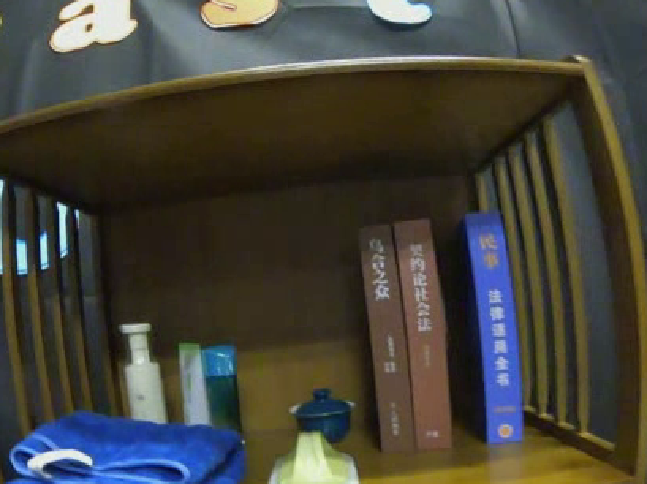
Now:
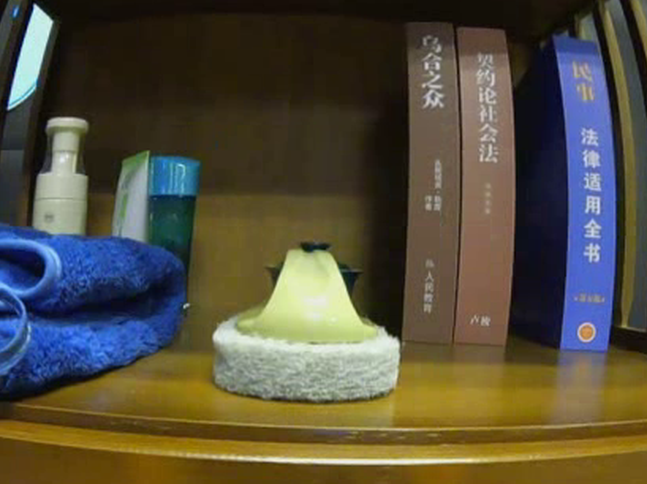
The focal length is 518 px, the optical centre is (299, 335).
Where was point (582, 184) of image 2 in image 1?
[491, 333]
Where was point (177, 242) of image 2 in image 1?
[230, 405]
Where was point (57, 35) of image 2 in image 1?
[99, 227]
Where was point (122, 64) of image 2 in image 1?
[154, 251]
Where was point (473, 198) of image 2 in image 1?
[417, 356]
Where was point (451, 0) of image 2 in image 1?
[397, 167]
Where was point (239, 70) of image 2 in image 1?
[244, 249]
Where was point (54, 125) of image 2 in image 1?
[127, 328]
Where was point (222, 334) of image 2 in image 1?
out of view
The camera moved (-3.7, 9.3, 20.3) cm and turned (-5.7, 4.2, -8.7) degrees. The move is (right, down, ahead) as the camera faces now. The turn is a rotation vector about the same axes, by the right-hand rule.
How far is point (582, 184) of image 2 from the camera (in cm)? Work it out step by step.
Match in image 1: (491, 333)
Lens distortion: too large to triangulate
Estimated depth ≈ 29.9 cm
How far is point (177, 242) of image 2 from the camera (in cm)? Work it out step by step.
Match in image 1: (230, 405)
Lens distortion: too large to triangulate
Estimated depth ≈ 38.0 cm
